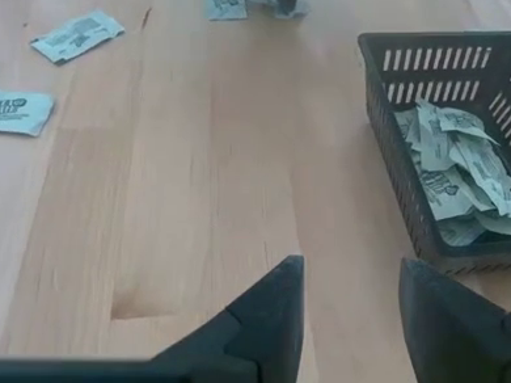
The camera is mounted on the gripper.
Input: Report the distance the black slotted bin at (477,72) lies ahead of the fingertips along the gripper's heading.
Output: 206 mm
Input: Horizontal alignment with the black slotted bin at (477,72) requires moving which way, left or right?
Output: Right
